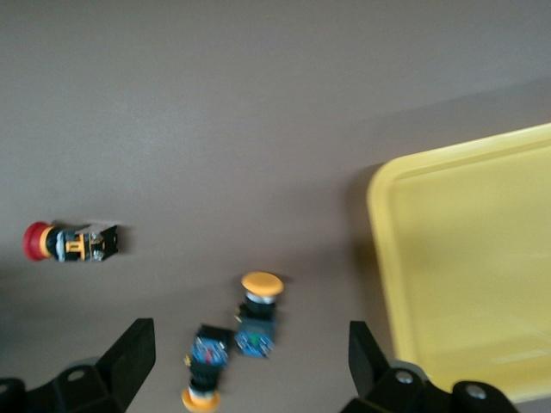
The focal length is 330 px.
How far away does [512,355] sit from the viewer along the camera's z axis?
1.150ft

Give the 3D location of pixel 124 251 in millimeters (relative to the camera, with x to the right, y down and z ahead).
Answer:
(-159, 46, 345)

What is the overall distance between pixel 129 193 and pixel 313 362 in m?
0.26

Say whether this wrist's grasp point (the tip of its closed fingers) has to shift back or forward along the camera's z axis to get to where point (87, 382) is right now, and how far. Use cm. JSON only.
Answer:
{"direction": "back", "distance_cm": 6.1}

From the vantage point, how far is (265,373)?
0.36 m

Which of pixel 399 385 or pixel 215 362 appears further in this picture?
pixel 215 362

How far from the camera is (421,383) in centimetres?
10.2

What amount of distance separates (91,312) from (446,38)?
1.482 feet

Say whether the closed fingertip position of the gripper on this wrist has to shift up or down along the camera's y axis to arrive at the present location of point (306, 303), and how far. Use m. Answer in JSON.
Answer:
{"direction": "down", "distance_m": 0.040}

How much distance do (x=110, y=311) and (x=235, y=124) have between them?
0.781 ft

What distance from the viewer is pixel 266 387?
1.196ft

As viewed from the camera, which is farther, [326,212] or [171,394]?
[171,394]

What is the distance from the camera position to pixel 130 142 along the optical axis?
1.080ft

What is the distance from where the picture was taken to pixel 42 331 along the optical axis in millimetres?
358

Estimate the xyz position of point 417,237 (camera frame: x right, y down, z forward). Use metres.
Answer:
(0.141, 0.030, 0.335)

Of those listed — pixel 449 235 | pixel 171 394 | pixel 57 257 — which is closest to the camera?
pixel 57 257

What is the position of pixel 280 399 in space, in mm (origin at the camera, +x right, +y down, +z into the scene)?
(3, 212, 366)

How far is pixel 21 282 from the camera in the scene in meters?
0.35

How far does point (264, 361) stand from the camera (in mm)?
360

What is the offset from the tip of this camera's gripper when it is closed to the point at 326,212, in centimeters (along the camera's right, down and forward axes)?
(6.0, -5.5, 17.1)

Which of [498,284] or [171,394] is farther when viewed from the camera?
[171,394]

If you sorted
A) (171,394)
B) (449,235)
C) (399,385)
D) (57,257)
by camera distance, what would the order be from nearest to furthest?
(399,385) → (57,257) → (449,235) → (171,394)

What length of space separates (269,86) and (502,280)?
308mm

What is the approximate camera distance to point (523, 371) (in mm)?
341

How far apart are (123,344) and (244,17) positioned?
0.978 ft

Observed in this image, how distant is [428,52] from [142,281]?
0.36 metres

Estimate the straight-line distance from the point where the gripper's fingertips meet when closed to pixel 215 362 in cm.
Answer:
19.8
